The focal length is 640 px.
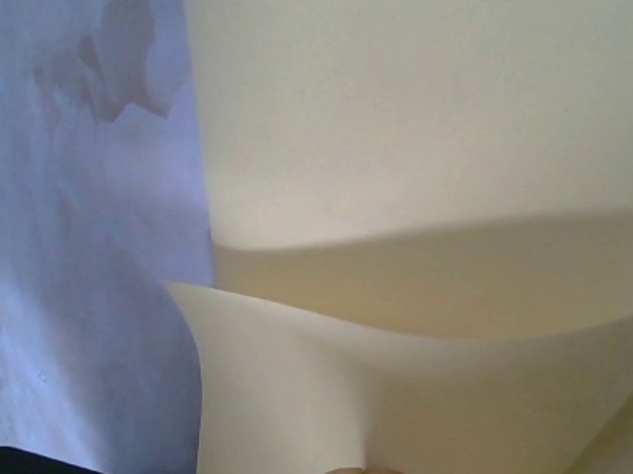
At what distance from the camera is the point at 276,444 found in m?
0.112

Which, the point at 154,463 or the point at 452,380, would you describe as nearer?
the point at 452,380

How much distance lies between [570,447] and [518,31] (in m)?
0.046

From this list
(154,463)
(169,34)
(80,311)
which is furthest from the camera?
(80,311)

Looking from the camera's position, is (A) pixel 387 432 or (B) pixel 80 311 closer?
(A) pixel 387 432

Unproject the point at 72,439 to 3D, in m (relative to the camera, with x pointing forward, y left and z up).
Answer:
(0.209, 0.079, -0.066)

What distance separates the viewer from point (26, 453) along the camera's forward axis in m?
0.127

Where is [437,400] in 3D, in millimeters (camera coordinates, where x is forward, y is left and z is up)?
(82, -16, -22)

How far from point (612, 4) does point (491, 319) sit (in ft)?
0.118

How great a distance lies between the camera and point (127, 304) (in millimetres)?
159

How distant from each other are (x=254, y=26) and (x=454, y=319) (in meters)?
0.057

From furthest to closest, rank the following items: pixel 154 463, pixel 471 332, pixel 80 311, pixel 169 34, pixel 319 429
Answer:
pixel 80 311
pixel 154 463
pixel 169 34
pixel 319 429
pixel 471 332

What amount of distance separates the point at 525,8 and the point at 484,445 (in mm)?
51

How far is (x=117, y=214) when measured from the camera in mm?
156

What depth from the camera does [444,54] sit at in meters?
0.076

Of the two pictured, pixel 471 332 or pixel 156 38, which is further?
pixel 156 38

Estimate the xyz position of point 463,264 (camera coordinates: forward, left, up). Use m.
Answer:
(0.077, -0.018, -0.003)

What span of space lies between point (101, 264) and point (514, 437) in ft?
0.408

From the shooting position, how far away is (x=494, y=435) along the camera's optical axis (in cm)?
7.6

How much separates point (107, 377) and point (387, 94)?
0.419 feet

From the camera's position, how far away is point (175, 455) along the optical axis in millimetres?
149

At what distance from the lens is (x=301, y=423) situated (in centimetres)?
10.6

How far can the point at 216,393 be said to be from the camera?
0.127m
